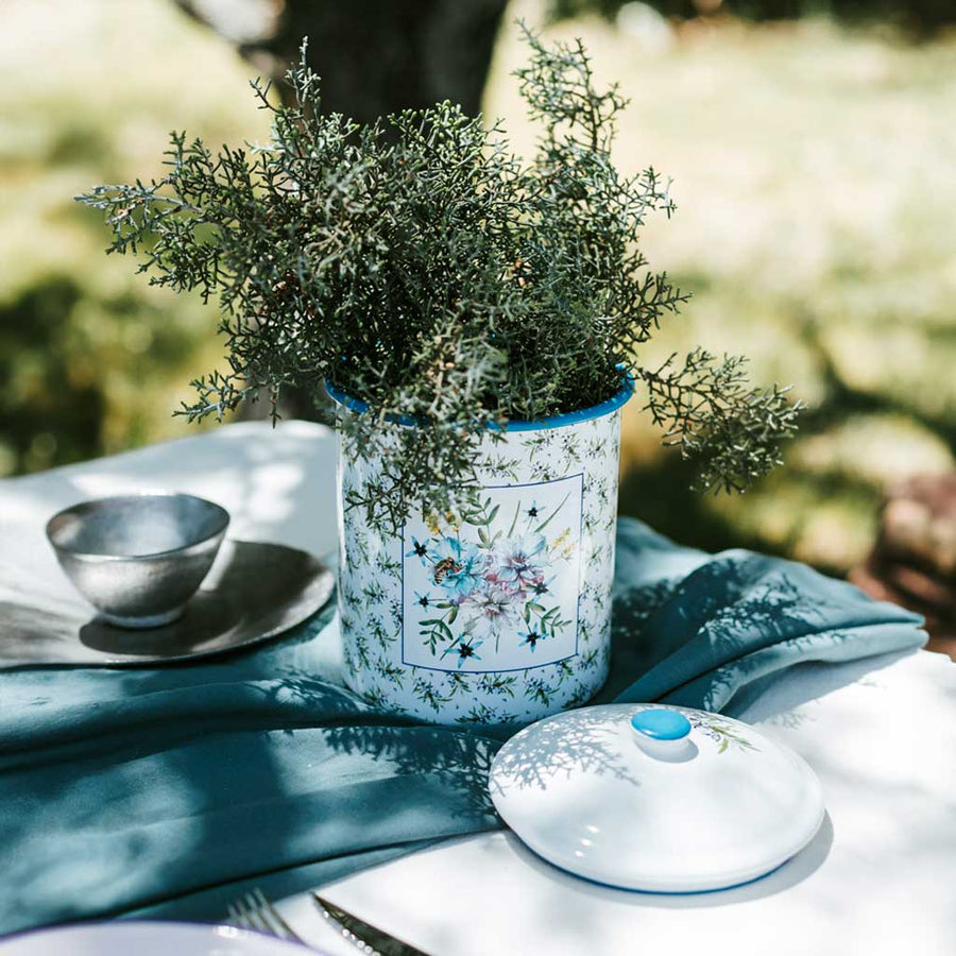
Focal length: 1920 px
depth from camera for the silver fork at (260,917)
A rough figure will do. 88 cm
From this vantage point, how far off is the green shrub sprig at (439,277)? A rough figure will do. 98 cm
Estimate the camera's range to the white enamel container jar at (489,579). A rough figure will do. 100 cm
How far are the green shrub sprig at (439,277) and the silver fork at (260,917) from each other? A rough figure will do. 33 cm
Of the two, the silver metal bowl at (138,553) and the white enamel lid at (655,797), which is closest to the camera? the white enamel lid
